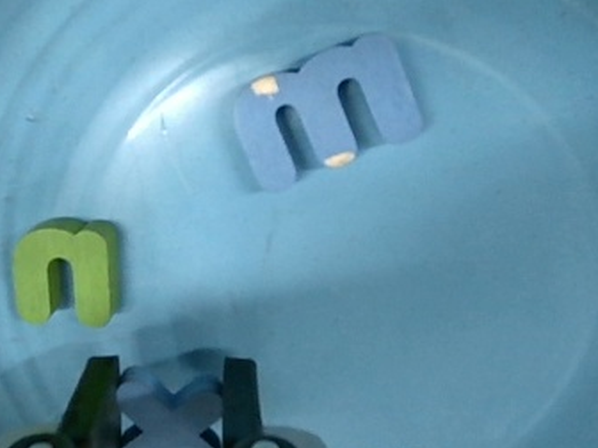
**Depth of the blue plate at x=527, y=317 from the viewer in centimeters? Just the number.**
16.7

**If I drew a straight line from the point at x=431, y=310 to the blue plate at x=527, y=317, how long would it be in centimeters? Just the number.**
2.2

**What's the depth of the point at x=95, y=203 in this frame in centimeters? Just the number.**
15.7

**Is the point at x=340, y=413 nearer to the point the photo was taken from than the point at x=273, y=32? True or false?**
false

